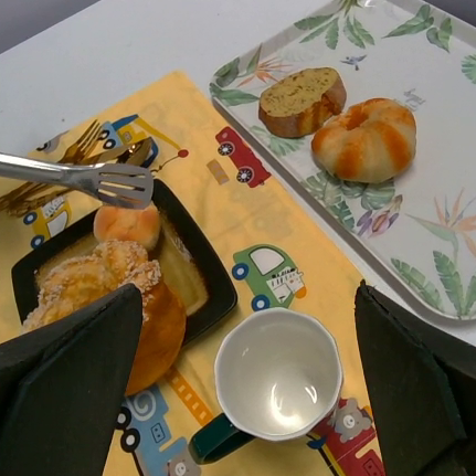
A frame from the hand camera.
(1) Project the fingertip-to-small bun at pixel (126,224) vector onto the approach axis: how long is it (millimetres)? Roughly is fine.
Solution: 203 millimeters.
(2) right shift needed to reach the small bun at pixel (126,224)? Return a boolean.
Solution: False
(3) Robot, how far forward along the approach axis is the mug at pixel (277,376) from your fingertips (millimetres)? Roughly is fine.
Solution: 62 millimeters.
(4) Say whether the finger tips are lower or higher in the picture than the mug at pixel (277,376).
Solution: Higher.
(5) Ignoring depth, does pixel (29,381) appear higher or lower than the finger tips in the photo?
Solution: Lower.
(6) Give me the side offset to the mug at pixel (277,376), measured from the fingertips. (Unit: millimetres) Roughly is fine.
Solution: 15 millimeters right.
